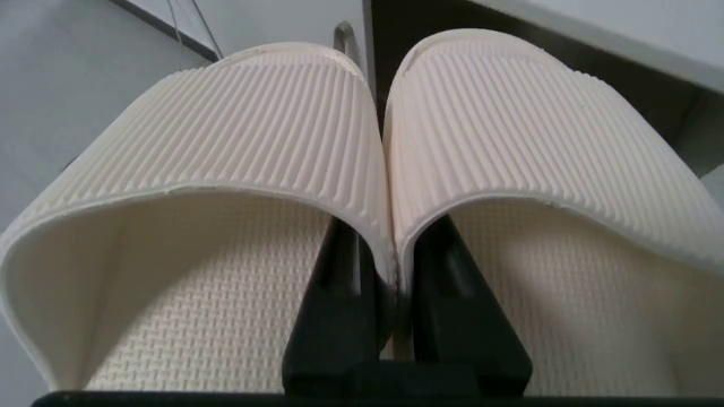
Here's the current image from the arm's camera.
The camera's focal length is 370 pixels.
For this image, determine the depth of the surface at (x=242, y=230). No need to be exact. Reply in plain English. It's 13 cm away.
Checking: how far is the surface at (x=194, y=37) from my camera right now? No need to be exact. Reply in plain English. Maybe 139 cm.
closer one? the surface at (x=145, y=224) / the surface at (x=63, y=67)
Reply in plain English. The surface at (x=145, y=224) is closer.
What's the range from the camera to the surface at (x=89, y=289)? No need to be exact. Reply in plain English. Roughly 11 cm.
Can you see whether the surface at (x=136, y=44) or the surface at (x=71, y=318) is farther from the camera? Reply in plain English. The surface at (x=136, y=44) is more distant.
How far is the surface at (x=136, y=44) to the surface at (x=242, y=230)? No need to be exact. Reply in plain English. Straight line: 181 cm.
